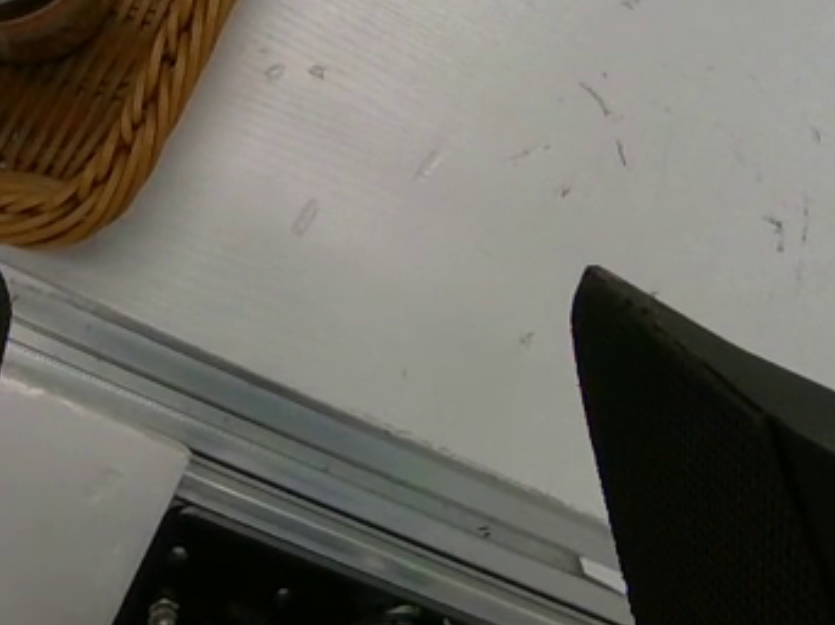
<question>If you want to line up with the metal rail near 349,436, is it a left or a right move?</question>
<answer>That's right.</answer>
